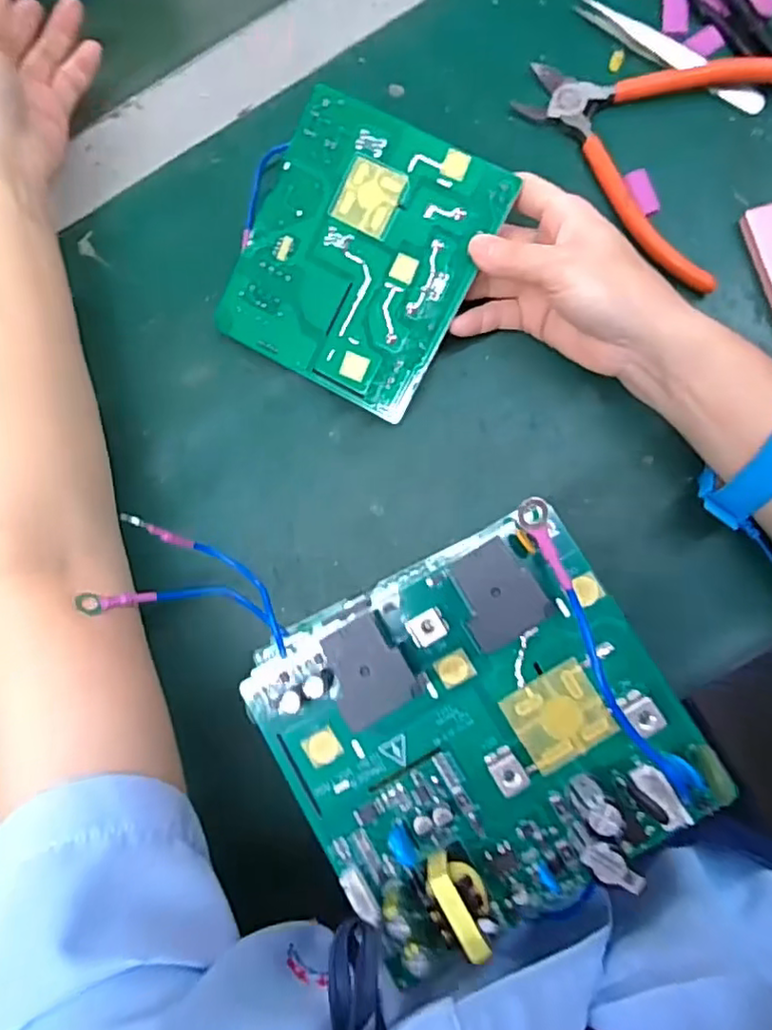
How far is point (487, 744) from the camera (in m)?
0.20
